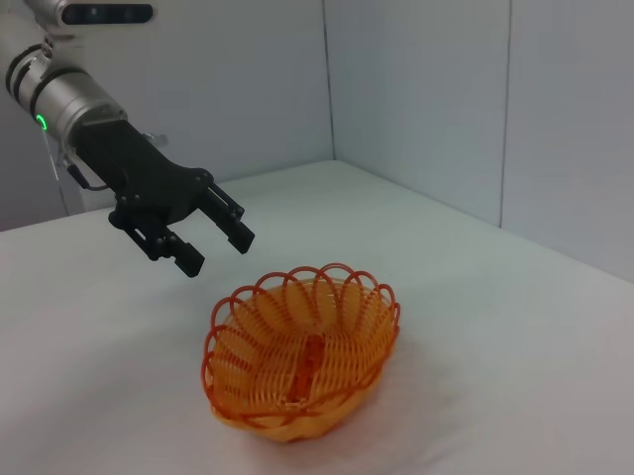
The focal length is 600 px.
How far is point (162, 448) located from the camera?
1.271 feet

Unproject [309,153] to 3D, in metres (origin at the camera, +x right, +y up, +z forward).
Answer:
(-0.022, 0.141, 0.983)

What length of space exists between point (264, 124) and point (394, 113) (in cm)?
22.9

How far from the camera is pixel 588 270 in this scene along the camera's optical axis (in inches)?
22.05

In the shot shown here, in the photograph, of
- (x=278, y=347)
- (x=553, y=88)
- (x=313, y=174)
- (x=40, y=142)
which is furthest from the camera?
(x=40, y=142)

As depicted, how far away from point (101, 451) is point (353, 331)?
0.19 metres

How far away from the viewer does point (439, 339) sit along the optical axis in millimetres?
476

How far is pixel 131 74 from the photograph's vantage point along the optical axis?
0.83 m

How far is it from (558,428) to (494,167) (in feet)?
1.11

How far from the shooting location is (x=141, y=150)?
0.44m

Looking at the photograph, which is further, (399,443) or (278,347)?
(278,347)

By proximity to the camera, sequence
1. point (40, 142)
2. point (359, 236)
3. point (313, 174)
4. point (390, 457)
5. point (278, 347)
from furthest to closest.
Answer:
point (40, 142)
point (313, 174)
point (359, 236)
point (278, 347)
point (390, 457)

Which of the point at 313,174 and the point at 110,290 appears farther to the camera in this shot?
the point at 313,174

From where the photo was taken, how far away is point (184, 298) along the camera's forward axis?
0.58 m

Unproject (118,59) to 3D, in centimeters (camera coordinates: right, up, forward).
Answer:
(-27.6, 24.3, 81.6)

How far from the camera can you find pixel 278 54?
0.91 meters

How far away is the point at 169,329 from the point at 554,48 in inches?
16.51

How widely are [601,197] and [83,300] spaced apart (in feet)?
1.62

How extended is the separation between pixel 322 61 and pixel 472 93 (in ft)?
1.16

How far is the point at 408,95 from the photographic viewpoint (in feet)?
2.50

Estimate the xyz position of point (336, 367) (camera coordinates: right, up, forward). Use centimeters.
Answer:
(0.9, -8.7, 40.7)

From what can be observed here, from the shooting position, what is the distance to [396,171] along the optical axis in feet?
2.74

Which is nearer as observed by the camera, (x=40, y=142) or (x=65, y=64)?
(x=65, y=64)
